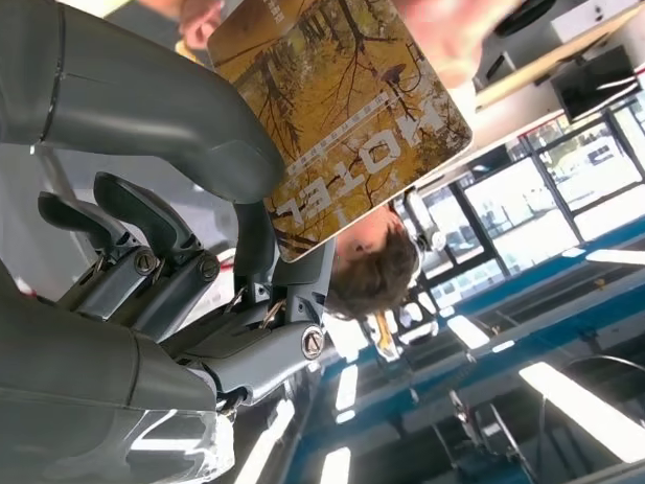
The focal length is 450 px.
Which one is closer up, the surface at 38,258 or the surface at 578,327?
surface at 38,258

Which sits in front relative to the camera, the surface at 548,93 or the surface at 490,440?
surface at 490,440

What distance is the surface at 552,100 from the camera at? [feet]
9

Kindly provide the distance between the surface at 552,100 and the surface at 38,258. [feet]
10

